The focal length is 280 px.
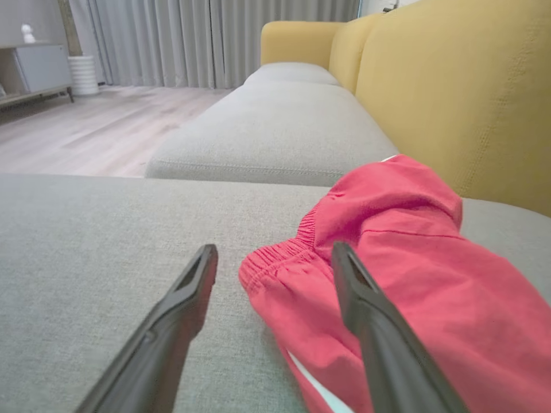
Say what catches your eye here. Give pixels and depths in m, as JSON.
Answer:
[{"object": "elastic waistband", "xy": [275, 261], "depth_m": 0.164}]

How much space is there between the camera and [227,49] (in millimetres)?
3260

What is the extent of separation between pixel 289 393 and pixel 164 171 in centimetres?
50.2

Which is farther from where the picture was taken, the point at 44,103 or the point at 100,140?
the point at 44,103

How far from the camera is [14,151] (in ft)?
4.886

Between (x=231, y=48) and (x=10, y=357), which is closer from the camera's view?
(x=10, y=357)

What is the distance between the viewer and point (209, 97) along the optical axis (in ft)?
9.425

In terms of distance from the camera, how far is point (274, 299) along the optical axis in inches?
5.82

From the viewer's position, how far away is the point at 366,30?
137.8 cm

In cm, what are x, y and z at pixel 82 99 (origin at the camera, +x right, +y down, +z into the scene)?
(-184.0, -102.3, 271.2)

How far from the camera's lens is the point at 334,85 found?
146.9cm

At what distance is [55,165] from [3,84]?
1.410m

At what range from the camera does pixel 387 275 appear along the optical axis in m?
0.153

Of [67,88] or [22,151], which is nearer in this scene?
[22,151]

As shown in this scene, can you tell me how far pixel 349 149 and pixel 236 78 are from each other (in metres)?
3.173

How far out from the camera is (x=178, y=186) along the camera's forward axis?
370 millimetres

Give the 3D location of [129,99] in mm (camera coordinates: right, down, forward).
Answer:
(-1399, -1023, 2748)

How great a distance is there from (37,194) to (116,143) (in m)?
1.477
